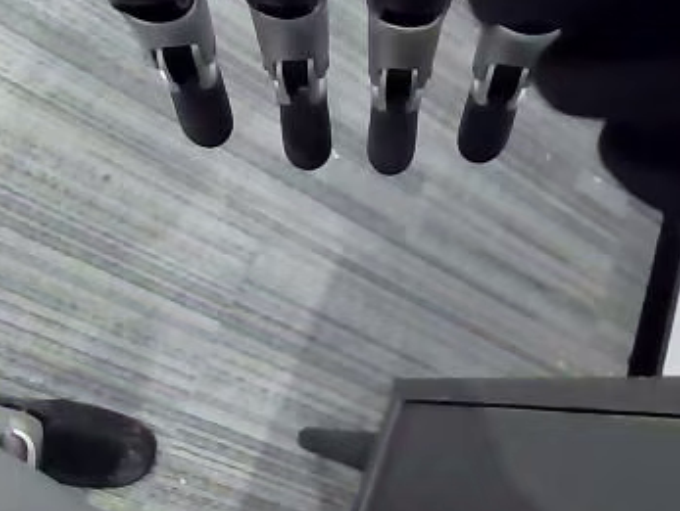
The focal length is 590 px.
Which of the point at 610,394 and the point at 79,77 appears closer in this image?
the point at 610,394

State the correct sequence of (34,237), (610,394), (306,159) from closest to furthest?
(306,159)
(610,394)
(34,237)

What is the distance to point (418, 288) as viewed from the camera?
2.354ft

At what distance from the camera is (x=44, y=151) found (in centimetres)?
59.6

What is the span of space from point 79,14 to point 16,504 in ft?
1.795

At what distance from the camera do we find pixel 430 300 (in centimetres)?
72.2

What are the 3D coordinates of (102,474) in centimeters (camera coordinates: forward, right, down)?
(57.0, -21.0, 19.7)

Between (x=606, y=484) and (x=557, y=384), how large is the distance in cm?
6.2

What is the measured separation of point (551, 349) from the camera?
783mm

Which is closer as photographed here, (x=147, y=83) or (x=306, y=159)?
(x=306, y=159)

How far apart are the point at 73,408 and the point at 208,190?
239mm

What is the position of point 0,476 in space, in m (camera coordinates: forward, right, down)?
(0.222, -0.115, 0.076)

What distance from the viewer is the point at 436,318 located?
72.3cm

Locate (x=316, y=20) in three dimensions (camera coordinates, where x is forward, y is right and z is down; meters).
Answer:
(0.126, -0.005, -0.050)

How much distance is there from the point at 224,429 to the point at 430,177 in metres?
0.376

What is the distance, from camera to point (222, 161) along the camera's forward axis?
650 millimetres

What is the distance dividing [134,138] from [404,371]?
0.388 metres

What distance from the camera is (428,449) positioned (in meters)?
0.390

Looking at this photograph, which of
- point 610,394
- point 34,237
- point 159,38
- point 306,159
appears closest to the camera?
point 159,38

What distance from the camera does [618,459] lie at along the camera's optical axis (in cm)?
23.9

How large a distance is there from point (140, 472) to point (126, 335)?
0.128 meters

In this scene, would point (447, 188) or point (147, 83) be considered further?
point (447, 188)

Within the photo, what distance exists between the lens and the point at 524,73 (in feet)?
0.431
